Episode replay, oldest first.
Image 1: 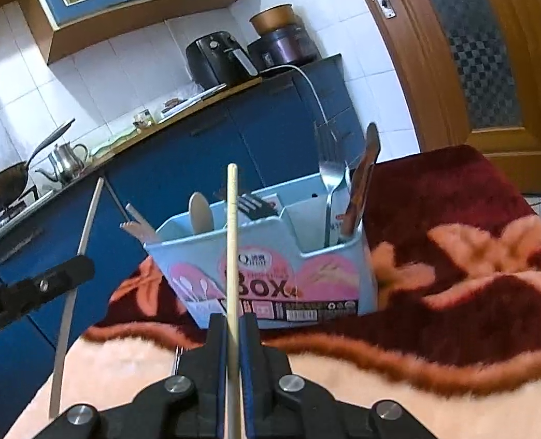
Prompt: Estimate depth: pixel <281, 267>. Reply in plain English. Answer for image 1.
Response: 23.9 centimeters, roughly.

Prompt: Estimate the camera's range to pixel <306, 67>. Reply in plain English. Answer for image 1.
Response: The camera is 127.1 centimeters from pixel <306, 67>.

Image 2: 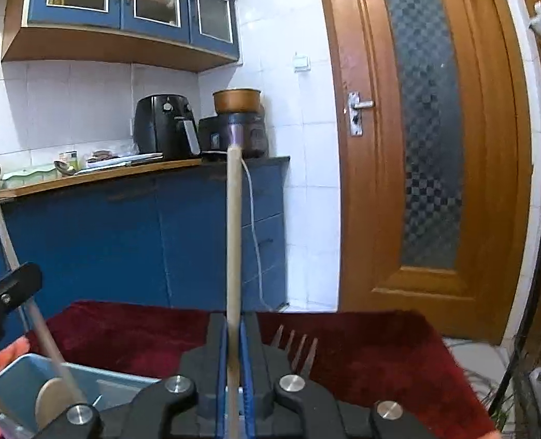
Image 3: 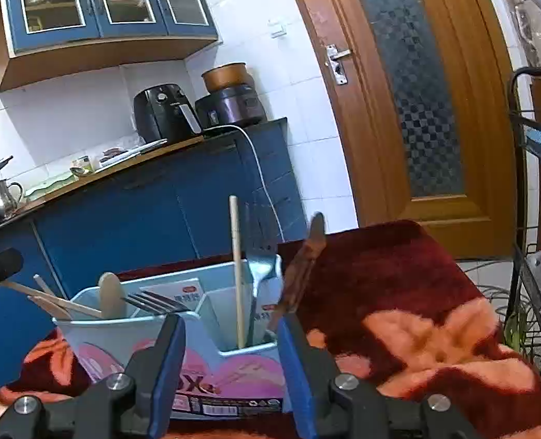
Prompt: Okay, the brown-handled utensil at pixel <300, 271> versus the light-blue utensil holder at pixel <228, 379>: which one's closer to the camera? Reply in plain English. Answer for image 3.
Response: The brown-handled utensil, by the look of it.

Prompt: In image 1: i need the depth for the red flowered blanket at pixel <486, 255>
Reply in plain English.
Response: The depth is 24.1 centimeters.

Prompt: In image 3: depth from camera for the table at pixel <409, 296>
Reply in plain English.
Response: Looks like 29.6 centimeters.

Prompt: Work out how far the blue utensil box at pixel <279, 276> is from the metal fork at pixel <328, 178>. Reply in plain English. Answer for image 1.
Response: Around 8.8 centimeters.

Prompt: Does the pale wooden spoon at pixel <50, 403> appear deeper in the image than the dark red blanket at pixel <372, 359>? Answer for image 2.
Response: no

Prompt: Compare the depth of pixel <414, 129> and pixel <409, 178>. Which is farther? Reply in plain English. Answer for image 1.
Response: I'd go with pixel <414, 129>.

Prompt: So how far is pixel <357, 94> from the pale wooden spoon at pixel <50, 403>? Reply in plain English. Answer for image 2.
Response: My estimate is 132.8 centimeters.

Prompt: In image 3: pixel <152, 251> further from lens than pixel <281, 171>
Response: no

